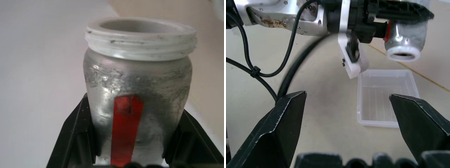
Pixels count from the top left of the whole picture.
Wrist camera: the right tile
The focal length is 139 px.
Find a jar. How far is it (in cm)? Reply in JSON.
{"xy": [405, 38], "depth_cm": 15.3}
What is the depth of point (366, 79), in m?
0.30
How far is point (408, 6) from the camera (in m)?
0.14
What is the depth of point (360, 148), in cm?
21.5
